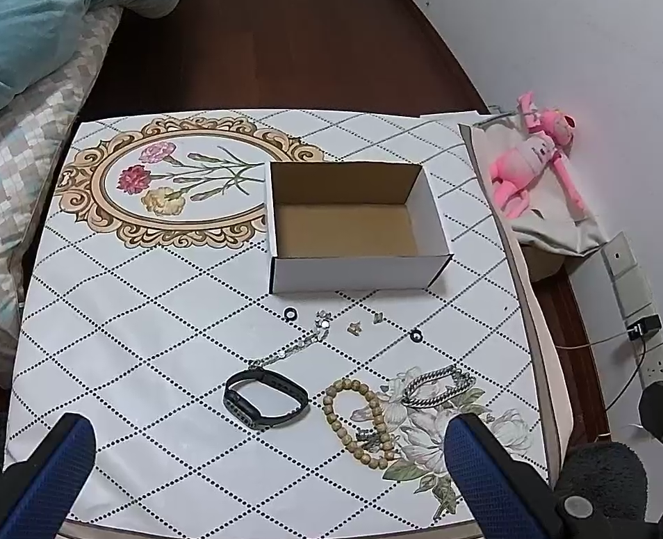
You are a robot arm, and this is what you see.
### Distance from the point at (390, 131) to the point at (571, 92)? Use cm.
64.5 centimetres

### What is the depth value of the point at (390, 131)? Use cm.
59.5 centimetres

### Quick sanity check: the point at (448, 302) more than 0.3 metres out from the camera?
yes

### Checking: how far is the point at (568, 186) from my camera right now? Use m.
0.897 metres

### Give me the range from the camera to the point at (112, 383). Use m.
0.360 metres

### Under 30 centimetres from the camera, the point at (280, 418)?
no

